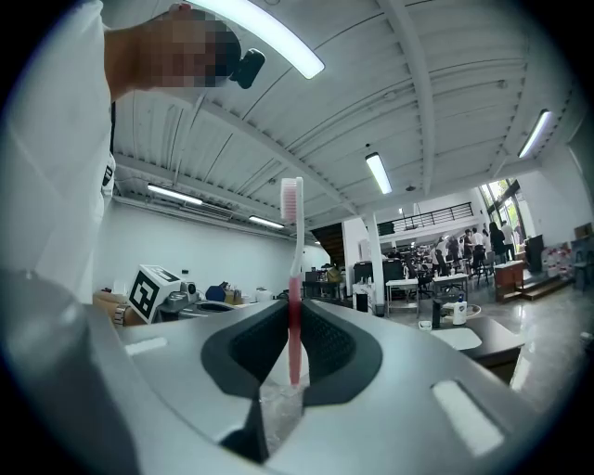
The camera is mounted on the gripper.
Question: Ranking the point at (x=316, y=208) and the point at (x=240, y=201) by distance from the camera, which comes out farther?
Answer: point at (x=316, y=208)

Question: Is the gap between the camera and the point at (x=235, y=263) smaller than 2.7m?
Answer: No

Question: What's the camera depth reading for the point at (x=217, y=175) (metres)? Just the number.
Answer: 2.32

Question: Determine the distance from the point at (x=235, y=263) to the point at (x=239, y=240). (Unit: metres) Just the number.
Answer: 0.77

Question: Check whether the distance from the camera to the point at (x=239, y=240) is below 6m.
Answer: Yes

Question: Depth to the point at (x=184, y=251), please. (Unit: metres) Just the number.
Answer: 3.24

Question: depth of the point at (x=252, y=140)
(Unit: metres) Just the number.
Answer: 1.48

